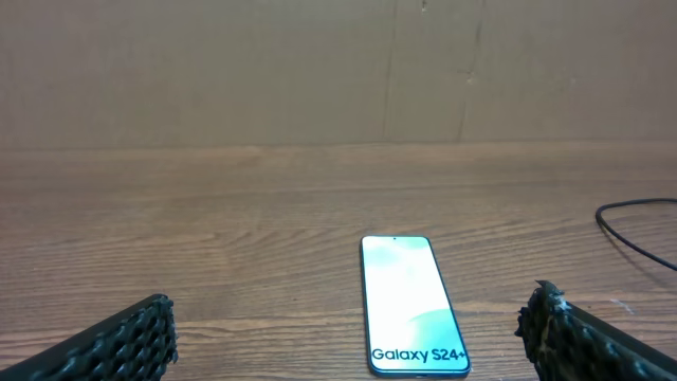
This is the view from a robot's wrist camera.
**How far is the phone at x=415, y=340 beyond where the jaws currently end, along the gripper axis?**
11.9 centimeters.

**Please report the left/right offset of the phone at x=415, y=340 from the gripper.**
6.0 centimeters right.

